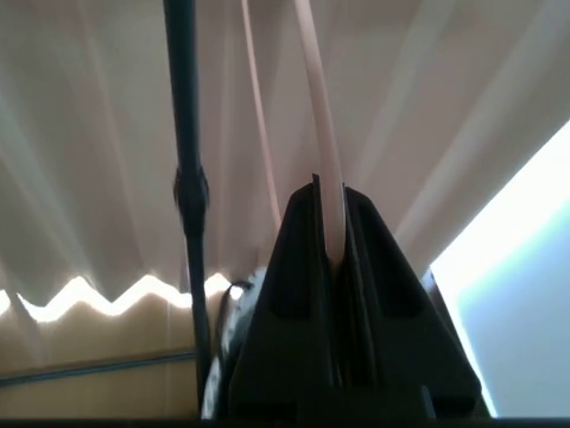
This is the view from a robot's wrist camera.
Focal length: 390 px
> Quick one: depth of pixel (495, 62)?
24.5 in
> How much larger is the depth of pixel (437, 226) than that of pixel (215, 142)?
11.0 in
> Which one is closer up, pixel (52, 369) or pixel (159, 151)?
pixel (159, 151)
